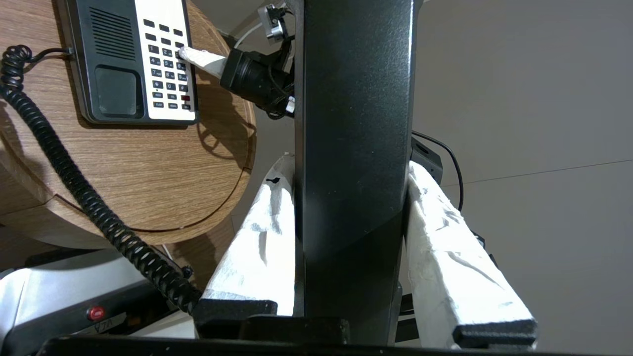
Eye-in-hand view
### What depth does the camera see the point at 67,64 at?
37.9 centimetres

### What depth does the camera see the point at 601,161 at?
68.5 centimetres

### What depth does the camera see the point at 567,334 at?
73.9 centimetres

### What depth does the camera see the point at 57,295 at?
59.9 centimetres

### What depth does the camera see the point at 530,30 at?
73.5 centimetres

